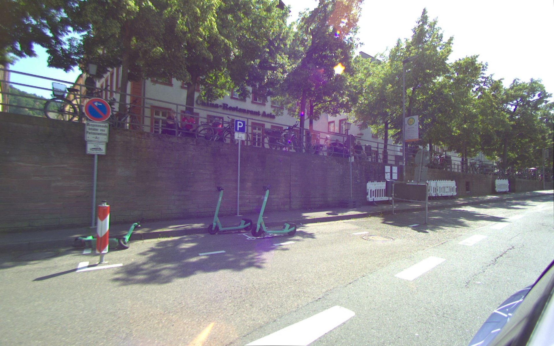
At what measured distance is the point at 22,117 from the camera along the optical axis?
22.0ft

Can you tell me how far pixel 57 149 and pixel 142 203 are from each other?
2.38 meters

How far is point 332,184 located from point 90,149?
28.9 feet

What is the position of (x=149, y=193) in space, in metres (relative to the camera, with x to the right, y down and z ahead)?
(-3.55, 0.65, 8.18)

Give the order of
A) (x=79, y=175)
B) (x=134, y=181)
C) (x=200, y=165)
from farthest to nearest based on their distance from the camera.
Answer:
(x=200, y=165), (x=134, y=181), (x=79, y=175)

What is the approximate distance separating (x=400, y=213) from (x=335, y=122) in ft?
87.2

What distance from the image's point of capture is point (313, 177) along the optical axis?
11.6 m

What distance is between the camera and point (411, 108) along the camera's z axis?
17.6 m

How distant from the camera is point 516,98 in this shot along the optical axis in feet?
84.6

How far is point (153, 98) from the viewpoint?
872 centimetres

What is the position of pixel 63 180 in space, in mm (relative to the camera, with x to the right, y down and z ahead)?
(-5211, 252, 7100)

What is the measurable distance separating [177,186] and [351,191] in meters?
7.59

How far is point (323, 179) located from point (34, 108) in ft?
31.3

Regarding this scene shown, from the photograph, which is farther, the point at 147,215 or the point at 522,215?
the point at 522,215

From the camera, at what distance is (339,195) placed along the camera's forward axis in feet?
40.8

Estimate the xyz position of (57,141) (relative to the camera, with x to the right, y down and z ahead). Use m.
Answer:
(-5.32, -0.68, 7.07)

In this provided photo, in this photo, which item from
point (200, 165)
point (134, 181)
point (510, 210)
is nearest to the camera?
point (134, 181)

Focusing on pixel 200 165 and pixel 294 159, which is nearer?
pixel 200 165

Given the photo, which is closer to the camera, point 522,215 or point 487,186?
point 522,215

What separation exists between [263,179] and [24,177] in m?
6.56

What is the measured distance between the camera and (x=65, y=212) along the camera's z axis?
7114 millimetres

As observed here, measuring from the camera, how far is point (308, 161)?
1155 centimetres

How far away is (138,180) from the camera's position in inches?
317
